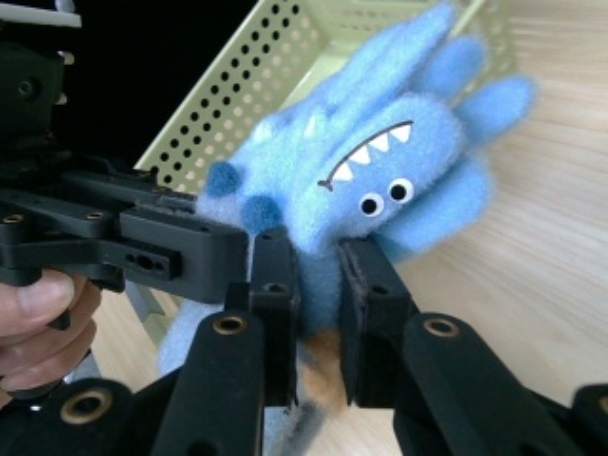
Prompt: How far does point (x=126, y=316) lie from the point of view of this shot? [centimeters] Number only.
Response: 40.9

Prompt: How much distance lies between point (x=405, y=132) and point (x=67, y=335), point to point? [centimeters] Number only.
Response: 16.5

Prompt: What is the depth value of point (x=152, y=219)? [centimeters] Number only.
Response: 12.2

